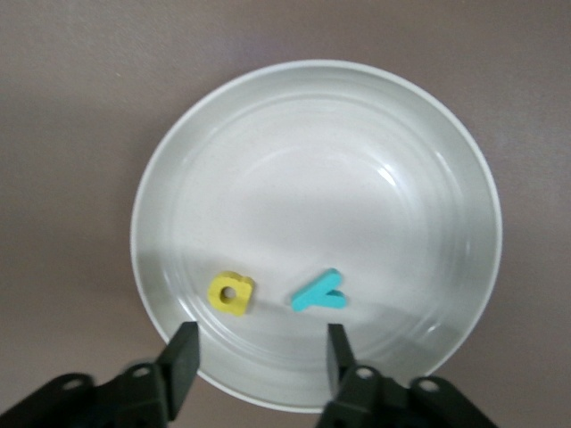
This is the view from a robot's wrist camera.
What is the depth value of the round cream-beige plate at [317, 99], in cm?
17.9 centimetres
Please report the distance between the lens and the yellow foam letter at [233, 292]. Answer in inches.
8.3 inches
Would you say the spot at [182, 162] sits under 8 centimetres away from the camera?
no
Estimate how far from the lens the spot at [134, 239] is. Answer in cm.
18.1 centimetres
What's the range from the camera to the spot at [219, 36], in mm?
183 millimetres
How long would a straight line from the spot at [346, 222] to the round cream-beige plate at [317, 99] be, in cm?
7.0 centimetres
